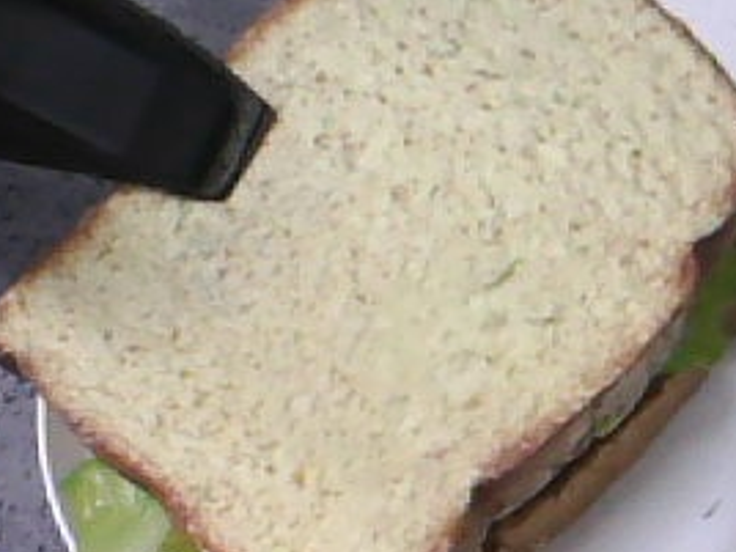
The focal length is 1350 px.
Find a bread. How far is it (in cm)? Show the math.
Position in the image: (344, 361)
Opposite edges: (179, 521), (664, 9)
Span in pixels = sqrt((664 - 179)^2 + (521 - 9)^2) = 705 px
Actual span: about 13.7 cm
Depth = focal length * actual span / span in pixels = 1350 * 13.7 / 705 = 26.2 cm
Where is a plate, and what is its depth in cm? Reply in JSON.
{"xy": [679, 525], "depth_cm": 29.2}
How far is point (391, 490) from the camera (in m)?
0.238
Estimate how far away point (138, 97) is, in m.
0.266
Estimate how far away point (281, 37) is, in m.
0.281
